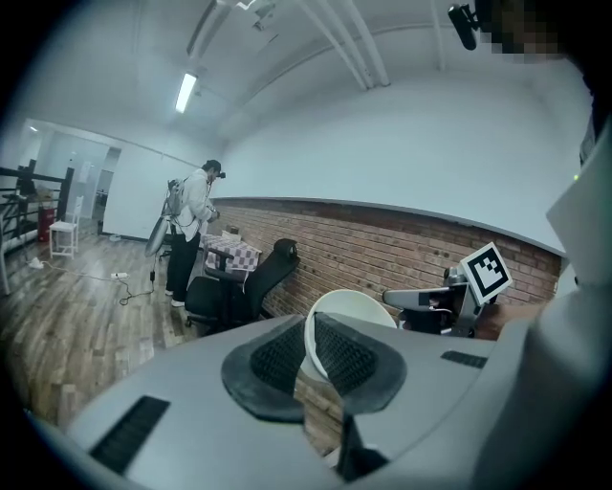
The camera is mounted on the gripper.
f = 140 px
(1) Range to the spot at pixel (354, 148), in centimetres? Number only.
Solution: 107.7
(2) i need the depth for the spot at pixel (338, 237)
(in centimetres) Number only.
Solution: 122.8
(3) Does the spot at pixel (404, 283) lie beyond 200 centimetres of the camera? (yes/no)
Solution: no
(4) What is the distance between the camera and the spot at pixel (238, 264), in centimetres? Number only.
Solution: 154.8
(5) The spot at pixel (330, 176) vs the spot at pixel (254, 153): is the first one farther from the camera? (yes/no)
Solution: no
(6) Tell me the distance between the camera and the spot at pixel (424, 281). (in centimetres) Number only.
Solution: 80.3
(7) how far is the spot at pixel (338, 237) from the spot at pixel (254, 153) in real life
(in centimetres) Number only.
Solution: 201.7
